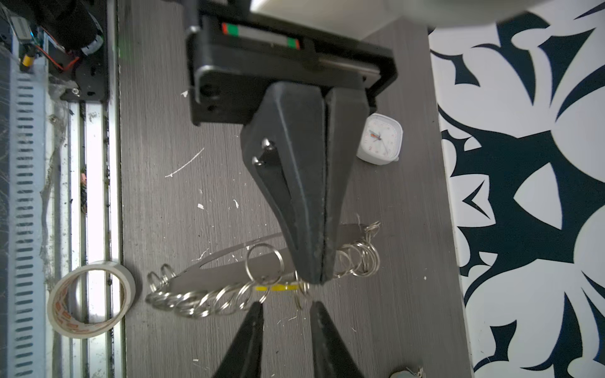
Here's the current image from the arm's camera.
> The white clock stays where it is. Does the translucent tape roll need to move up or down in the image to get there?
up
> Sideways direction to move the gripper toward the translucent tape roll?
left
> Is the gripper to the right or left of the white clock in the image?
left
